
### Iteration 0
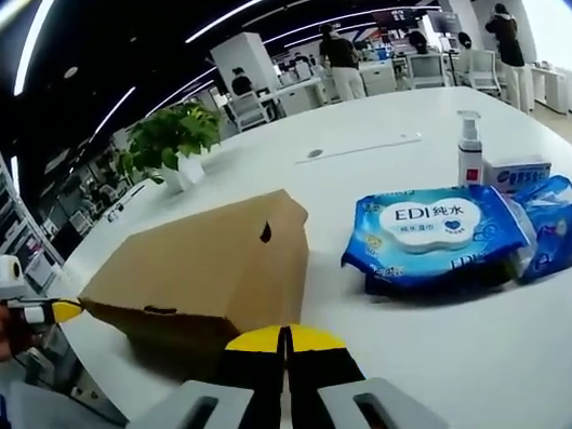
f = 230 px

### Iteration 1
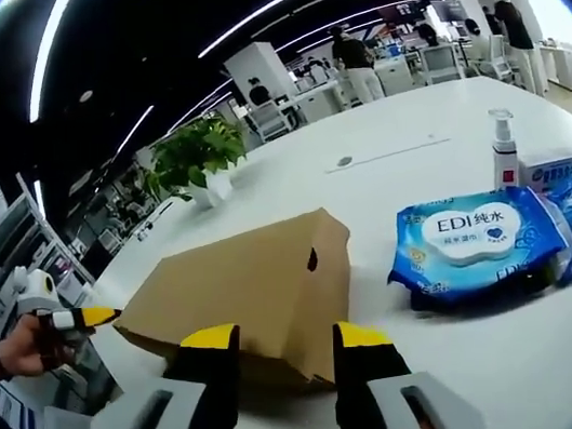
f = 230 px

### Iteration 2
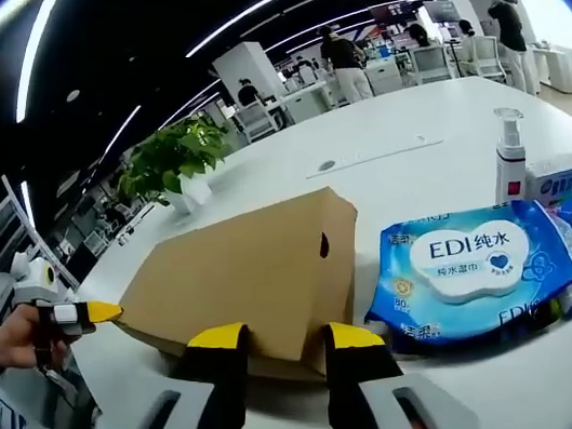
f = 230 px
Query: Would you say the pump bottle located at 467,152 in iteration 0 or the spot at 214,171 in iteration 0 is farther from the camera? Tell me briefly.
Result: The spot at 214,171 in iteration 0 is farther.
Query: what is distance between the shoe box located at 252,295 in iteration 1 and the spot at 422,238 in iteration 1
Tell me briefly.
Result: Just about 16.4 centimeters.
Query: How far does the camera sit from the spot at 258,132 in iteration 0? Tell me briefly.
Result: 98.8 centimeters or so.
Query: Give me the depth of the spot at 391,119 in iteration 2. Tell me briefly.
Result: Around 52.8 centimeters.
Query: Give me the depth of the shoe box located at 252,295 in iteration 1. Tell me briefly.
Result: About 15.2 centimeters from the camera.
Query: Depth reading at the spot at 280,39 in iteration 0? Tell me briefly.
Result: Roughly 494.9 centimeters.
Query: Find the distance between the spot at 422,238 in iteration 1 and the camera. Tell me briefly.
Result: 19.2 centimeters from the camera.
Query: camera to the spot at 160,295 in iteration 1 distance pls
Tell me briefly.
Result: The depth is 23.3 centimeters.
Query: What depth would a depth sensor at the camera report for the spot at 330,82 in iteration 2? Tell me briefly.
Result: The depth is 252.4 centimeters.
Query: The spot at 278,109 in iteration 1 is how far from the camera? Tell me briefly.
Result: Maybe 307.8 centimeters.
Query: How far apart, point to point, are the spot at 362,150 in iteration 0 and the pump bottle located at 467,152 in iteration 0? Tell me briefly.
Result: Approximately 27.8 centimeters.
